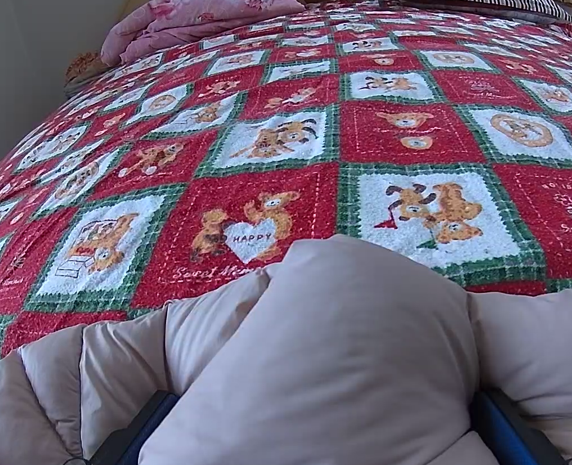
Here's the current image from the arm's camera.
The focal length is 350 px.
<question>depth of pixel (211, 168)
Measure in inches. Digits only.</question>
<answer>8.5</answer>
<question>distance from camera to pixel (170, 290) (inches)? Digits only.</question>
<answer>5.7</answer>
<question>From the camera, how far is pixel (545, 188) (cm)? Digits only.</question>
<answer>15.5</answer>
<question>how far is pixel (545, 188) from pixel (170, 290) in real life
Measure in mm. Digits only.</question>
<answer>202</answer>
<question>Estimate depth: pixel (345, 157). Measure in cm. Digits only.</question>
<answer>20.0</answer>
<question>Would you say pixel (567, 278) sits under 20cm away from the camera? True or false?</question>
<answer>true</answer>
